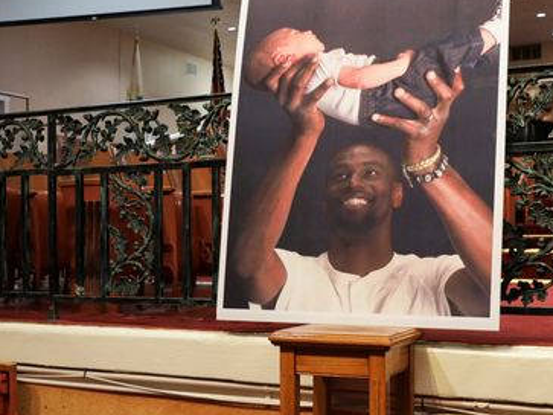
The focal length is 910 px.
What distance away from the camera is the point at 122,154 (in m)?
3.90

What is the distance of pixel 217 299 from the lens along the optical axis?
131 inches

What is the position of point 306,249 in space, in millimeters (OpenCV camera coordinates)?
(102, 146, 3150)

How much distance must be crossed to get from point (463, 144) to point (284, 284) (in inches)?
29.9

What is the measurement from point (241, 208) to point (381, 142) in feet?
1.81

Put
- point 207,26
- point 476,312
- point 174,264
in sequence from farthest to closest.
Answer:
point 207,26
point 174,264
point 476,312

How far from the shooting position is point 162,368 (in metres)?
3.56

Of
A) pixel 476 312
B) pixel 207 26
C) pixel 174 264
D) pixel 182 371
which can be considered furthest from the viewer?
pixel 207 26

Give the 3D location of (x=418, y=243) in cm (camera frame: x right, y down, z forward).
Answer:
(46, 12, 301)

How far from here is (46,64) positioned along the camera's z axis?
14970 mm

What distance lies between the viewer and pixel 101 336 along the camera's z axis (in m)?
3.71

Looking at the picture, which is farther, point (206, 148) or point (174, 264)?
point (174, 264)

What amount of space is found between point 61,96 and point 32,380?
39.3 feet

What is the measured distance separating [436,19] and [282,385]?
1344mm

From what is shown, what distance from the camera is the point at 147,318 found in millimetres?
4181

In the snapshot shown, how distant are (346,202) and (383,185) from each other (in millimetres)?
135

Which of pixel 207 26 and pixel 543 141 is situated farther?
pixel 207 26

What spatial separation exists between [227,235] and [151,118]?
853 mm

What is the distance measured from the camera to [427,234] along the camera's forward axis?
118 inches

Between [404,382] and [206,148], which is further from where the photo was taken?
[206,148]

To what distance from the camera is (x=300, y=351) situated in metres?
2.87

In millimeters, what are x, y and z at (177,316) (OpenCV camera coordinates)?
(-478, 525, 4325)

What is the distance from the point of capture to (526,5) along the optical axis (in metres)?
15.2
